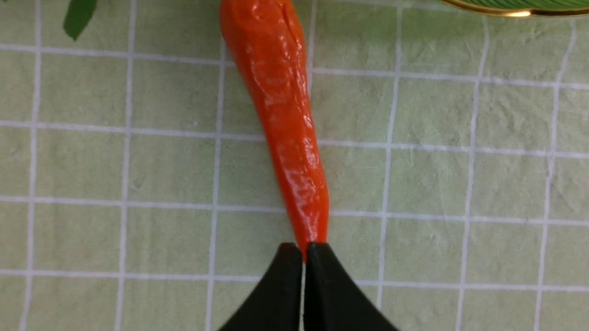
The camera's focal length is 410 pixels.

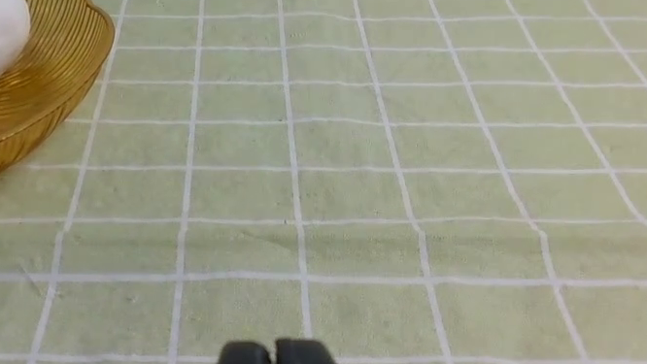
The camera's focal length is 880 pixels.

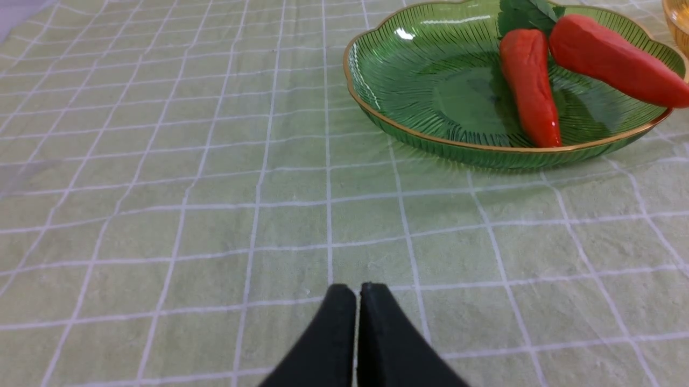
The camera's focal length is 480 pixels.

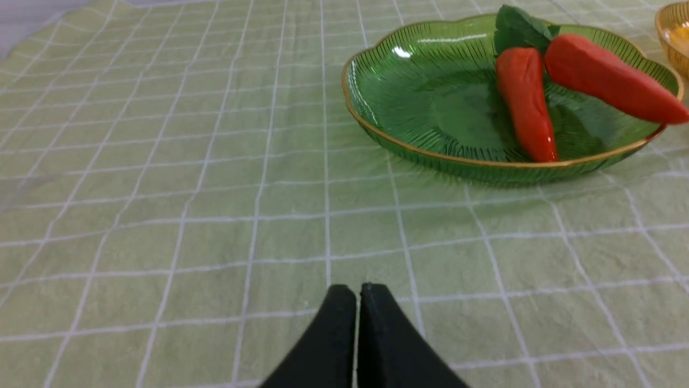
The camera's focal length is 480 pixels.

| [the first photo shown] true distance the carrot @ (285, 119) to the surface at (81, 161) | 11.3 cm |
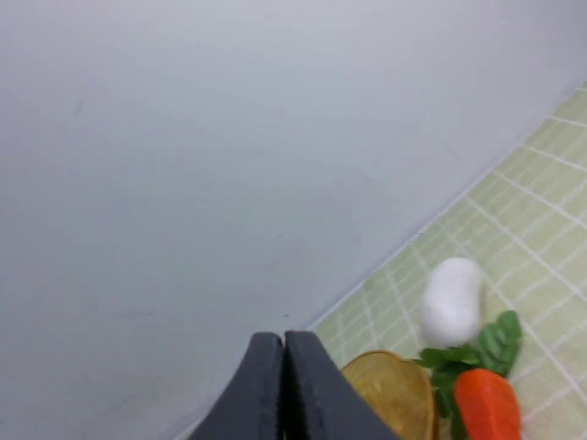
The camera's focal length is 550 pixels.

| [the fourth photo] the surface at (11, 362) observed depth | 25.7 cm |
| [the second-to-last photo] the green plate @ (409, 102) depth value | 43.0 cm |
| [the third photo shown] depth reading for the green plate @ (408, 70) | 43.6 cm |
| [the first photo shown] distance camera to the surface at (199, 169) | 22.8 cm |
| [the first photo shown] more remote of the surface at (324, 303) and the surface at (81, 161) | The surface at (81, 161) |
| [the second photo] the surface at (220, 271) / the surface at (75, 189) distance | 8.5 cm |
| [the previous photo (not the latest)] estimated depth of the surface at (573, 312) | 25.7 cm |
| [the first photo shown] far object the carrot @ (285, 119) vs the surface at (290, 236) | The surface at (290, 236) |
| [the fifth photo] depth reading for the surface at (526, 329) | 51.6 cm |
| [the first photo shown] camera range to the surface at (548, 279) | 25.0 cm |
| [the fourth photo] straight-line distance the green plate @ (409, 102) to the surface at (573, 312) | 23.5 cm |
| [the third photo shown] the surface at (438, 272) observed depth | 27.5 cm |
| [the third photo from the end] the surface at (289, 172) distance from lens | 35.5 cm |
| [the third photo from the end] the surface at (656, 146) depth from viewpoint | 33.8 cm |
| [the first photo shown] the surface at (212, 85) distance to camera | 22.8 cm |
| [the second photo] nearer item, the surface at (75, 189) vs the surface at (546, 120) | The surface at (75, 189) |
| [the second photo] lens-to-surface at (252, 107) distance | 45.8 cm |
